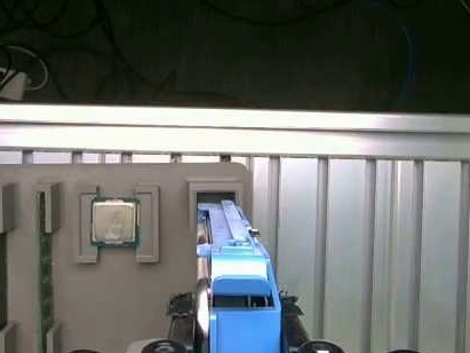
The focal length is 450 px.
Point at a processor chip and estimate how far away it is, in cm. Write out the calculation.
Location: (112, 216)
Edges: (114, 199), (114, 244)
Size in the image = 244 − 199 = 45 px
True size ≈ 3.4 cm
Distance = focal length × true size ÷ size in the image = 450 × 3.4 ÷ 45 = 34.0 cm
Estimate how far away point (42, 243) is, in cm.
33.4
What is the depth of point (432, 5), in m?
1.180
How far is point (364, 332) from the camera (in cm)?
36.8
